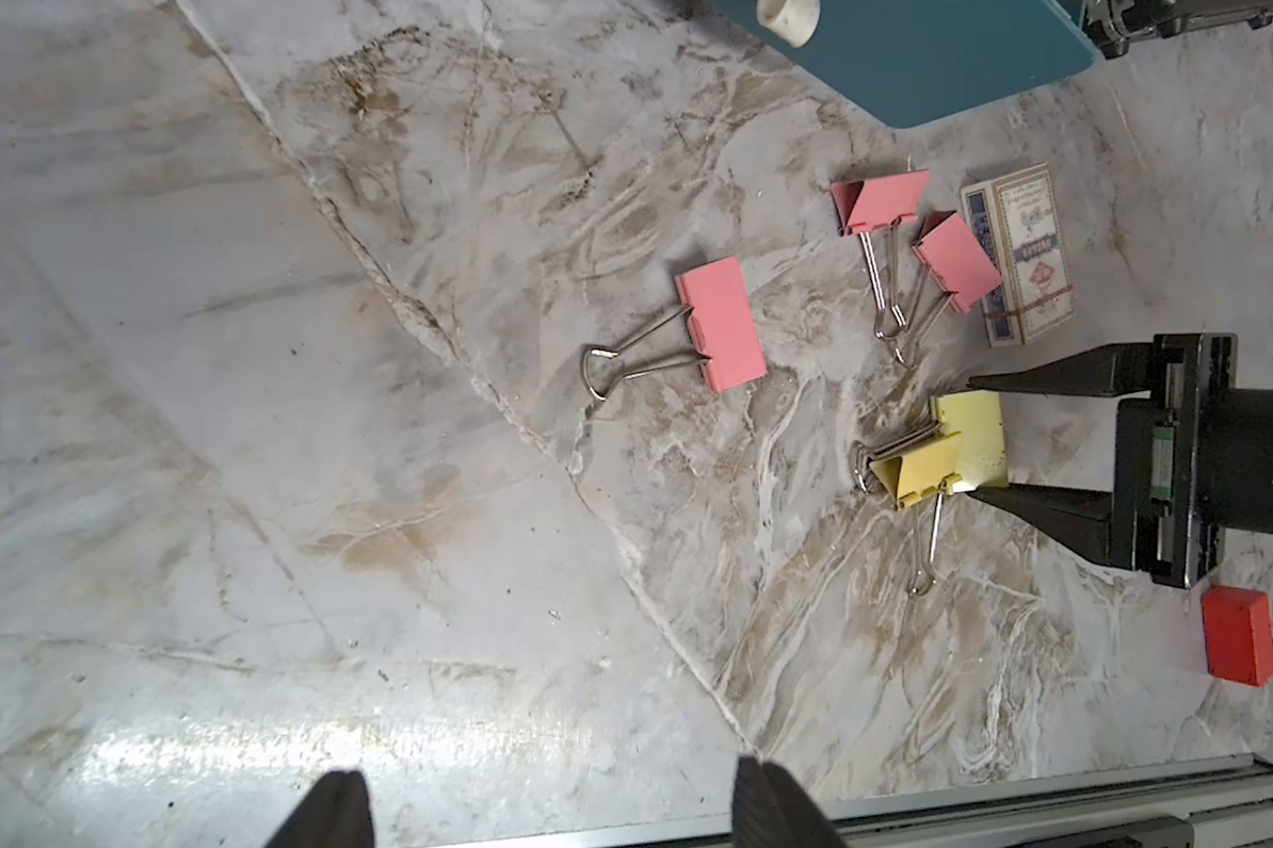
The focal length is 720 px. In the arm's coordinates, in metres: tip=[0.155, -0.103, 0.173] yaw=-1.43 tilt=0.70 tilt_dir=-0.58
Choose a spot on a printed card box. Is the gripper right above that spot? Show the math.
Printed card box: at (1024, 250)
Spot straight below the gripper: (318, 575)
Offset right in the picture ~ 0.373 m
Offset up in the picture ~ 0.137 m
Picture right, in the arm's axes = (cos(yaw), sin(yaw)) = (cos(-1.43), sin(-1.43)) = (0.140, -0.990)
Picture up, in the arm's axes = (-sin(yaw), cos(yaw)) = (0.990, 0.140)
Move = offset right * picture right + offset up * picture up = 0.373 * (0.140, -0.990) + 0.137 * (0.990, 0.140) = (0.188, -0.350) m
Goal = tip + move = (0.155, -0.103) + (0.188, -0.350) = (0.343, -0.453) m
Distance to move = sqrt(0.188**2 + (-0.350)**2) = 0.397 m
Lined up (within 0.02 m)? 0.397 >= 0.02, so no
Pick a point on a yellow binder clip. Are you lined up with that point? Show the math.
Yellow binder clip: at (973, 435)
Spot straight below the gripper: (318, 575)
Offset right in the picture ~ 0.328 m
Offset up in the picture ~ 0.041 m
Picture right, in the arm's axes = (cos(yaw), sin(yaw)) = (cos(-1.43), sin(-1.43)) = (0.140, -0.990)
Picture up, in the arm's axes = (-sin(yaw), cos(yaw)) = (0.990, 0.140)
Move = offset right * picture right + offset up * picture up = 0.328 * (0.140, -0.990) + 0.041 * (0.990, 0.140) = (0.087, -0.319) m
Goal = tip + move = (0.155, -0.103) + (0.087, -0.319) = (0.242, -0.422) m
Distance to move = sqrt(0.087**2 + (-0.319)**2) = 0.331 m
Lined up (within 0.02 m)? 0.331 >= 0.02, so no
